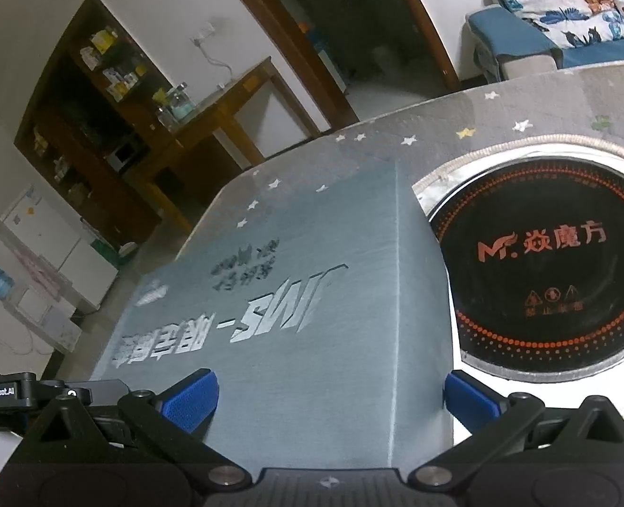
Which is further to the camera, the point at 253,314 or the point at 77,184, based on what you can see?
the point at 77,184

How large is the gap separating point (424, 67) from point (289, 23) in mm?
1304

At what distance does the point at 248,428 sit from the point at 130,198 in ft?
12.472

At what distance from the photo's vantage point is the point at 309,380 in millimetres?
117

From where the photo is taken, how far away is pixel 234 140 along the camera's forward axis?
4.973 feet

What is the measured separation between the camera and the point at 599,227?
8.16 inches

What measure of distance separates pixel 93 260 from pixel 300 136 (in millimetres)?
2441

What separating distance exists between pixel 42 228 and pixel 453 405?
370.6 centimetres

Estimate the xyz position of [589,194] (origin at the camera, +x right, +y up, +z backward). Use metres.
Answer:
(0.235, 0.058, -0.231)

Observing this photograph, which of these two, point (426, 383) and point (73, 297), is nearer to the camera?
point (426, 383)

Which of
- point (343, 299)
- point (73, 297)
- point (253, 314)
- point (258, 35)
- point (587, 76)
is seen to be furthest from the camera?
point (73, 297)

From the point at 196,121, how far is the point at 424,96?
1.528m

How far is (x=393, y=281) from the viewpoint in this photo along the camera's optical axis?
0.129m

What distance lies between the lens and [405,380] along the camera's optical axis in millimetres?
104

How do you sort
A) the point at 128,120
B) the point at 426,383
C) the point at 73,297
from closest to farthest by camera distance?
the point at 426,383, the point at 128,120, the point at 73,297

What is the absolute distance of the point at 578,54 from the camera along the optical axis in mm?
937

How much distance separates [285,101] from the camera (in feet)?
6.898

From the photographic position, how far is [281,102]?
83.81 inches

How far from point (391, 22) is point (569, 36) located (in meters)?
2.075

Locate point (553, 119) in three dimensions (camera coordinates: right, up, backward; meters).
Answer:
(0.272, 0.162, -0.313)

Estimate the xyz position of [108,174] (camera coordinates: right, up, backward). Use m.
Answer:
(-2.106, 0.857, -3.162)

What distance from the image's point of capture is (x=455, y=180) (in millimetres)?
339
